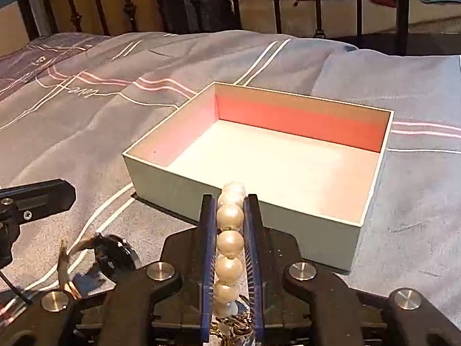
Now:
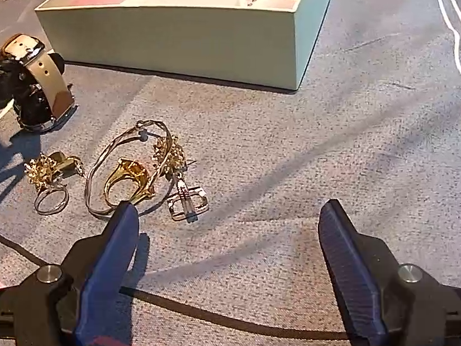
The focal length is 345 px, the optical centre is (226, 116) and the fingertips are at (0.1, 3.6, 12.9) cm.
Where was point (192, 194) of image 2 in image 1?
out of view
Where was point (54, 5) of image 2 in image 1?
[139, 155]
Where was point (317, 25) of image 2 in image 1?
[371, 203]
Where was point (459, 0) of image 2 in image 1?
out of view
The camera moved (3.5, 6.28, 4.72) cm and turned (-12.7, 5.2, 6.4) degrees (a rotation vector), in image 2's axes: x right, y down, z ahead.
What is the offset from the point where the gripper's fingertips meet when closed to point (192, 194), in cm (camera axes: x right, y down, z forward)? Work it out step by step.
Match in image 1: out of view, so can't triangulate
Depth by eye ≈ 14.7 cm
Right of the camera = (x − centre x) × depth ÷ focal length = (192 − 226) × 14.7 ÷ 345 = -1.4 cm
Down from the camera = (y − centre y) × depth ÷ focal length = (194 − 116) × 14.7 ÷ 345 = 3.3 cm
From the fingertips = (right, down, depth) − fingertips = (-1.4, 3.3, 14.7) − (0.1, 3.6, 12.9) = (-1.5, -0.3, 1.8) cm
Is that point where the fingertips would close? no
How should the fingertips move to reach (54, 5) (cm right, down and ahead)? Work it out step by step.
Match in image 1: (139, 155)
Lens distortion: too large to triangulate
Depth by eye ≈ 24.4 cm
Right of the camera ≈ -13.9 cm
Down from the camera ≈ -9.0 cm
From the fingertips = (right, down, depth) − fingertips = (-13.9, -9.0, 24.4) − (0.1, 3.6, 12.9) = (-14.0, -12.6, 11.5) cm
Is that point where the fingertips would close? no
